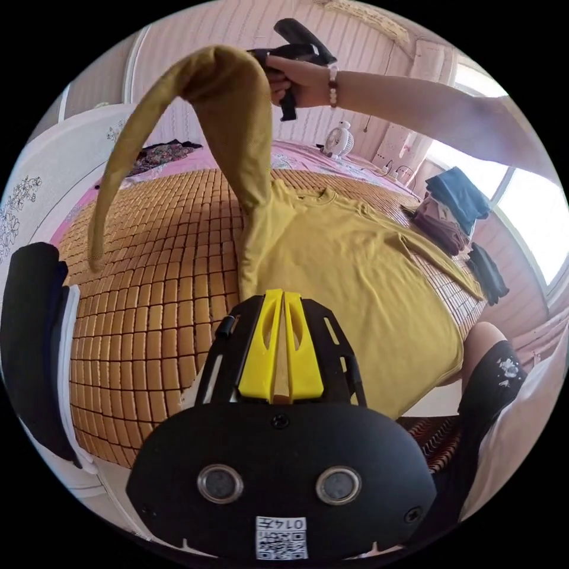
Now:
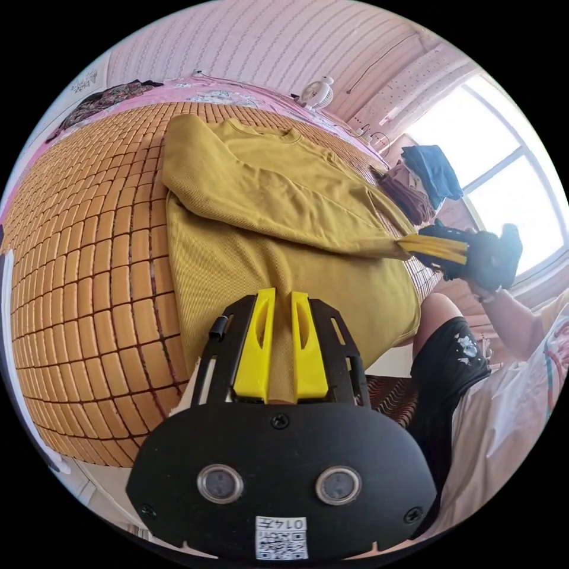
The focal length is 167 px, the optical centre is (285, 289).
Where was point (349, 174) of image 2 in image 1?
[383, 222]
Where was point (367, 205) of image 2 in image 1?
[402, 252]
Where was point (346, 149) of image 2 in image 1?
[376, 193]
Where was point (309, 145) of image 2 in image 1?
[343, 201]
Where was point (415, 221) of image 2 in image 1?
[452, 253]
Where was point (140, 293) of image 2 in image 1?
hidden
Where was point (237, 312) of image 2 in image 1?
moved
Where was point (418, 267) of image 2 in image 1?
[459, 301]
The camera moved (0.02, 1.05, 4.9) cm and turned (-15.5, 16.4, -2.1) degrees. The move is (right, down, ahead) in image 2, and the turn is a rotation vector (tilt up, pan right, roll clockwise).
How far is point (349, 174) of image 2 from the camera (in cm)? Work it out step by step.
In image 1: (383, 222)
Lens distortion: too large to triangulate
Depth ≈ 40.2 cm
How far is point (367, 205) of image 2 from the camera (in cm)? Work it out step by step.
In image 1: (402, 252)
Lens distortion: too large to triangulate
Depth ≈ 34.4 cm
